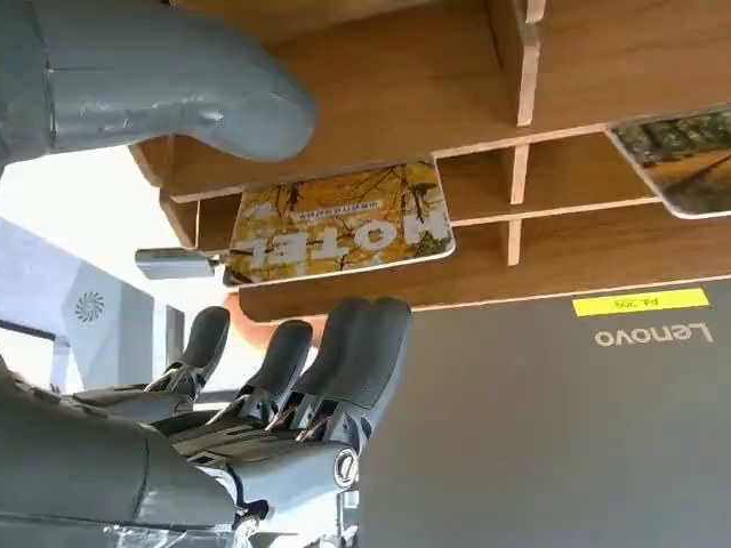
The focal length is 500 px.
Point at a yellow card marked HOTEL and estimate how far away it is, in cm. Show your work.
Position in the image: (342, 224)
Opposite edges: (230, 242), (445, 206)
Apparent size = √((445 - 230)² + (242 - 206)²) = 218 px
True size ≈ 5.4 cm
Depth = focal length · true size / apparent size = 500 · 5.4 / 218 = 12.4 cm
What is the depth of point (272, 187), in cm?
14.1
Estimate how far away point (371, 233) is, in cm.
11.6
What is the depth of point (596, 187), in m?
0.14
